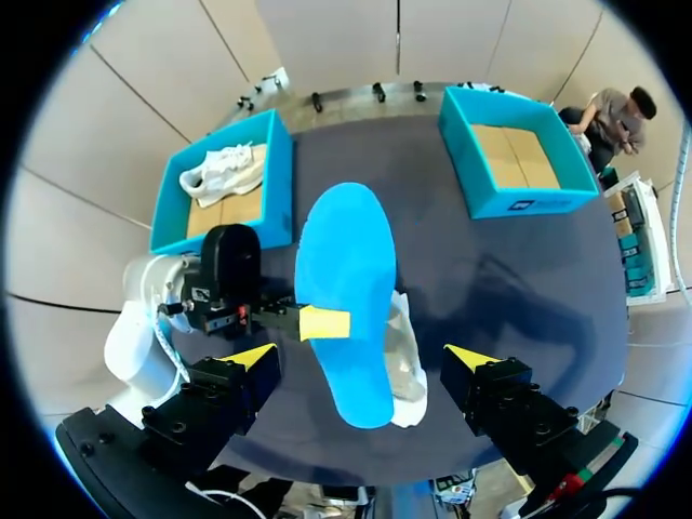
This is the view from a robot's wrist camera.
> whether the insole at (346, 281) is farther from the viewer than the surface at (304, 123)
No
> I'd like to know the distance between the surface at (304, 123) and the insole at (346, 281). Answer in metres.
1.776 m
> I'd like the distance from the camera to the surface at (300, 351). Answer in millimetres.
457 mm
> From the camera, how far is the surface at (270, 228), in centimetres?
39.6 cm
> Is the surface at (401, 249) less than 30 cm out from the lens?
No
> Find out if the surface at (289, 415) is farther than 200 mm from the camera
Yes
